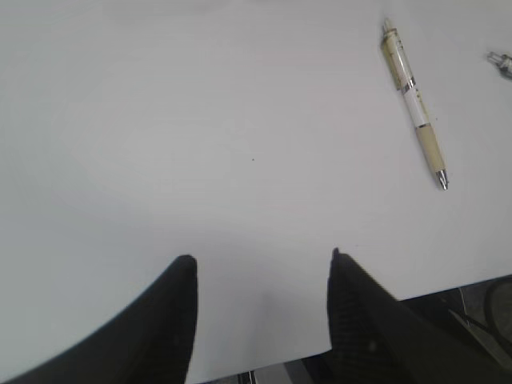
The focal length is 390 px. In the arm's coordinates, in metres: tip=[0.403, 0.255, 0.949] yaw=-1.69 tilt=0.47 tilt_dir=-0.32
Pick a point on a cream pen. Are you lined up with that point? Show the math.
Cream pen: pixel (414, 100)
Spot straight below the gripper: (236, 241)
Error right in the image ≈ 0.142 m
Error up in the image ≈ 0.116 m
Image right, in the arm's axes = (cos(yaw), sin(yaw)) = (cos(-1.69), sin(-1.69)) = (-0.119, -0.993)
Image up, in the arm's axes = (-sin(yaw), cos(yaw)) = (0.993, -0.119)
Move = error right × image right + error up × image up = 0.142 × (-0.119, -0.993) + 0.116 × (0.993, -0.119) = (0.098, -0.155) m
Target = tip + move = (0.403, 0.255) + (0.098, -0.155) = (0.501, 0.100) m
Length of the move = √(0.098² + (-0.155)²) = 0.183 m
Lined up (within 0.02 m)? 0.183 ≥ 0.02, so no
